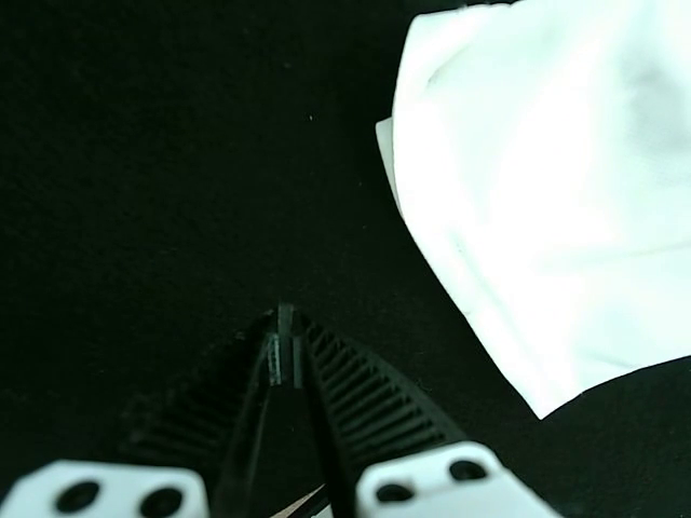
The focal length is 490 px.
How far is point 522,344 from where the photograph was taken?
20.7 centimetres

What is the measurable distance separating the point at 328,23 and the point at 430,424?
0.394ft

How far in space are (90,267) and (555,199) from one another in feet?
0.578

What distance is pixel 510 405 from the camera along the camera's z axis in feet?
0.706

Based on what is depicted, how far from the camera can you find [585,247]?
0.195 meters

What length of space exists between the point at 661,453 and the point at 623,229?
4.65 inches

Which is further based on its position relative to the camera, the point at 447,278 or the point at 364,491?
the point at 447,278

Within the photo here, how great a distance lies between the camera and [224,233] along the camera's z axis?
0.177 metres

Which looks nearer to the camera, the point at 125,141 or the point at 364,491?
the point at 364,491

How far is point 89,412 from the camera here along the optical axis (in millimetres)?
210

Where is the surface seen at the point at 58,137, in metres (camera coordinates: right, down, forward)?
(-0.093, -0.039, 0.166)

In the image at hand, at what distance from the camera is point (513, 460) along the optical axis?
0.745 feet

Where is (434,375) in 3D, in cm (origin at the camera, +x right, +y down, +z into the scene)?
(4.2, 5.2, 20.7)

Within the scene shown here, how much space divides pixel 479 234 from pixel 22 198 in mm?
168

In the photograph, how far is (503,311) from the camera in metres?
0.202

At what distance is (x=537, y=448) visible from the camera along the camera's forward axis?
0.224 m

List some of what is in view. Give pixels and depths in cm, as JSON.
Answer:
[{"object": "white shirt", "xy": [540, 194], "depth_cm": 18.6}]

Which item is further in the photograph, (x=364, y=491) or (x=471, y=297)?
(x=471, y=297)
